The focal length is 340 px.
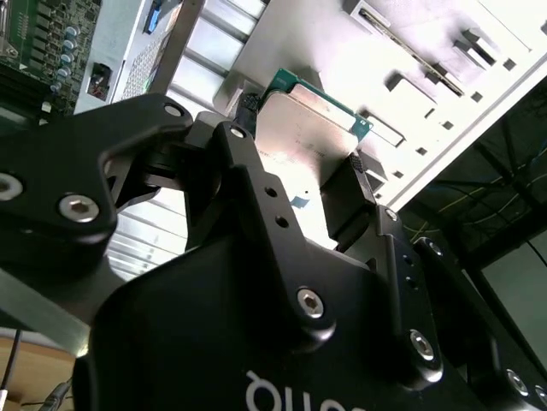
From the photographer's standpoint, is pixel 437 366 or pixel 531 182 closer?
pixel 437 366

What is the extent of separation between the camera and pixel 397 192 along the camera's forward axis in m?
0.446

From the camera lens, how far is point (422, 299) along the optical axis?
0.090m

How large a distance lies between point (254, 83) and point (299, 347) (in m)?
0.317

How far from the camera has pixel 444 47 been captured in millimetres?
325

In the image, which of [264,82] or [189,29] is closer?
[189,29]

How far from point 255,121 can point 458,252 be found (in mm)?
1552

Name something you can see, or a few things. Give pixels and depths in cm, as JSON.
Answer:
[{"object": "cpu", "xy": [317, 119], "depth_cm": 13.9}]

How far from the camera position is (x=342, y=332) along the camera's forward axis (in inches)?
2.98

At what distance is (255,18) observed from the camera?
310mm

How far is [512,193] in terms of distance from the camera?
4.928ft

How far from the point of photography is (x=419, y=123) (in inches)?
14.75

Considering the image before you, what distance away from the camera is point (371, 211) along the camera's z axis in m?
0.131

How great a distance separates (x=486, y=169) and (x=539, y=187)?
0.330 metres

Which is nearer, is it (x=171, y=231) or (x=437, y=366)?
(x=437, y=366)

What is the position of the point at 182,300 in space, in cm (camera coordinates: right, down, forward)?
(-1.7, 1.8, 6.4)

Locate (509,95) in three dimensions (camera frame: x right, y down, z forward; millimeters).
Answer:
(258, -118, 363)

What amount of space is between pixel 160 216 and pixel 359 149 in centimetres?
27.3
